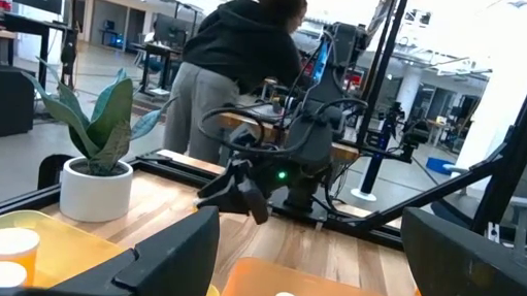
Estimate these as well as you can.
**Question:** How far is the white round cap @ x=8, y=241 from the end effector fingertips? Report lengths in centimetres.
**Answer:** 35.5 cm away.

